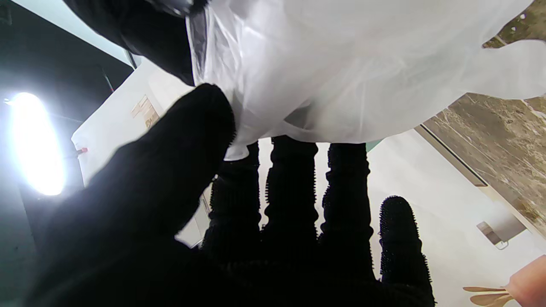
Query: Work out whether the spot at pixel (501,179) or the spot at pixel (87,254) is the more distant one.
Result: the spot at pixel (501,179)
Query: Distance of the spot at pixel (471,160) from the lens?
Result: 430 millimeters
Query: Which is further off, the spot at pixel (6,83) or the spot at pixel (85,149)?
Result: the spot at pixel (6,83)
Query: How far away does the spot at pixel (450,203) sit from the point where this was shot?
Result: 528 millimeters
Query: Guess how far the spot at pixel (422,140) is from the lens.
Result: 583 millimeters
